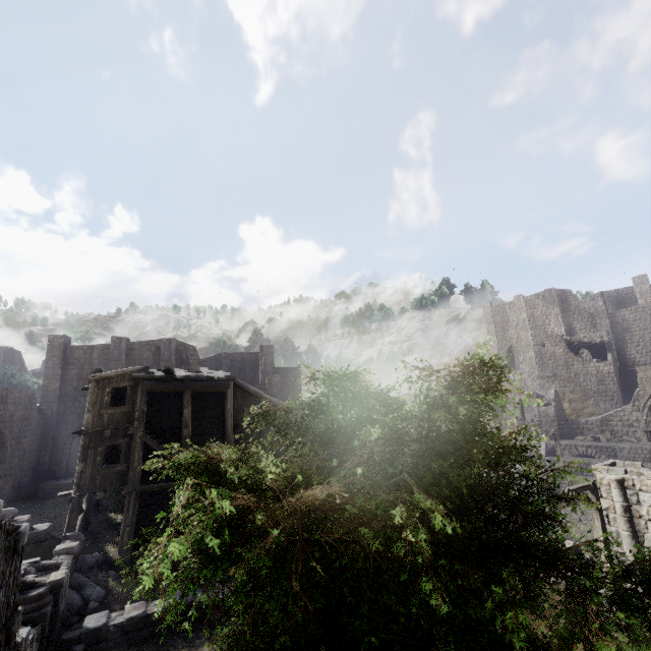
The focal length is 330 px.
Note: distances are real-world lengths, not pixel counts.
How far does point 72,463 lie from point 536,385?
180 ft

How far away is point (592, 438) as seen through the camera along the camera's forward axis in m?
27.8

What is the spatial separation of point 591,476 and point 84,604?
3135 cm

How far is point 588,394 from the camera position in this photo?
37250 mm

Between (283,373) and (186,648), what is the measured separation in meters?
37.3

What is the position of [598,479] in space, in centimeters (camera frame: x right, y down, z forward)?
(1141, 644, 1360)

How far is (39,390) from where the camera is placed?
39.4 metres

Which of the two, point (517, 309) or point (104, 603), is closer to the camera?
point (104, 603)

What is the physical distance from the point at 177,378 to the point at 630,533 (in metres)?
21.1

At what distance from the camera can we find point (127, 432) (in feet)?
53.5

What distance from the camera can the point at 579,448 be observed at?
26562 mm

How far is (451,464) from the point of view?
399cm

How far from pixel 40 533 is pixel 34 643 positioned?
639 centimetres

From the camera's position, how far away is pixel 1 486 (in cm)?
2277

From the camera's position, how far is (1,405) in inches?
896

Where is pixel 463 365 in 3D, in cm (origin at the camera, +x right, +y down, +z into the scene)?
(248, 72, 586)

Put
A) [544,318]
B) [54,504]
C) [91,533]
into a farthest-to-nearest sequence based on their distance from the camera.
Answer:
1. [544,318]
2. [54,504]
3. [91,533]

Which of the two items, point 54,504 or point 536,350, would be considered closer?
point 54,504

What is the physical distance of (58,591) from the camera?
10055 millimetres

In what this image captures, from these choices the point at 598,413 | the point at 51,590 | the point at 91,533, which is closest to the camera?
the point at 51,590

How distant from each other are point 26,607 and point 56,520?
1487 cm

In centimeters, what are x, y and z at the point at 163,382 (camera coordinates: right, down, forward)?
(-878, 311, 1761)

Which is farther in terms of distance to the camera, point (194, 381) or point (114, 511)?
point (114, 511)
